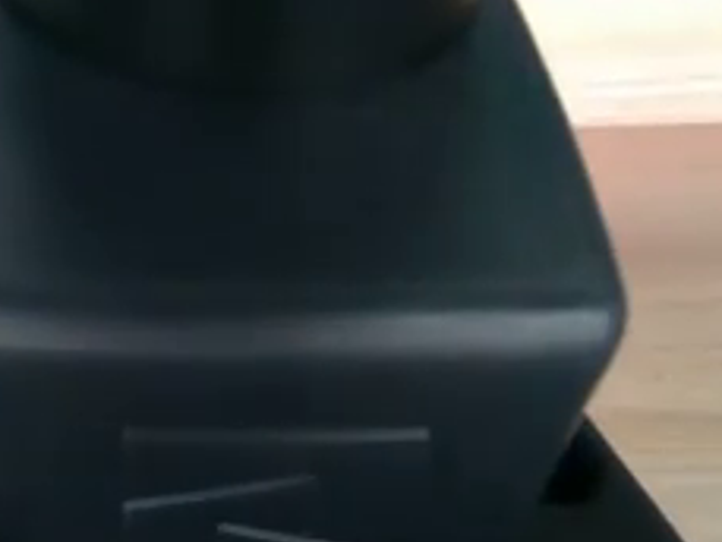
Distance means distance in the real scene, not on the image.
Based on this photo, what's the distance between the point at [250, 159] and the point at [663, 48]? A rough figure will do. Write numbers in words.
Forty-eight centimetres.
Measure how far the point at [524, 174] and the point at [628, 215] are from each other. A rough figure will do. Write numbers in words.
Forty-two centimetres.
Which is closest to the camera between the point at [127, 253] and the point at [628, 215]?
The point at [127, 253].
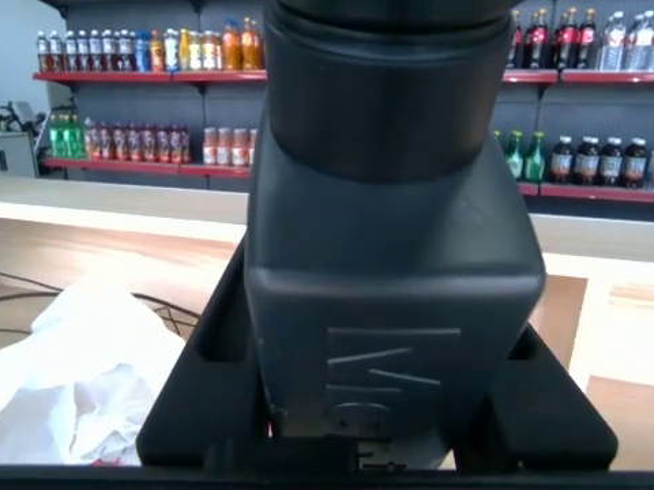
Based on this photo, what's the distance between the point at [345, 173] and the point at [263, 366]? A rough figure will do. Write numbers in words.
Three centimetres.
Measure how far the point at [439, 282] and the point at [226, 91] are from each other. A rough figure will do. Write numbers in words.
Two hundred four centimetres.
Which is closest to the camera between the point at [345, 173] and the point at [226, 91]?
The point at [345, 173].
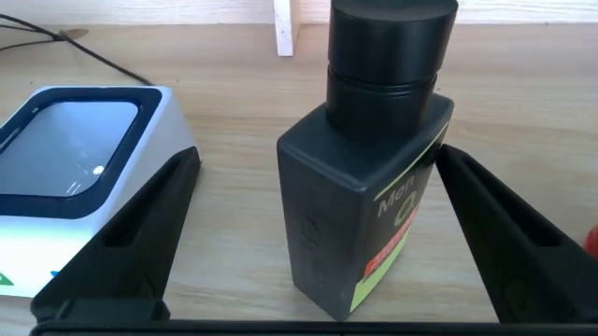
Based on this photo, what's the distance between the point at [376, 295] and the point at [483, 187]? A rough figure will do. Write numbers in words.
Eight centimetres.
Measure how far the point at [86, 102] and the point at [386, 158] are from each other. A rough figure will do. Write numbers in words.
Eighteen centimetres.
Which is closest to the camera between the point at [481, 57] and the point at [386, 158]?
The point at [386, 158].
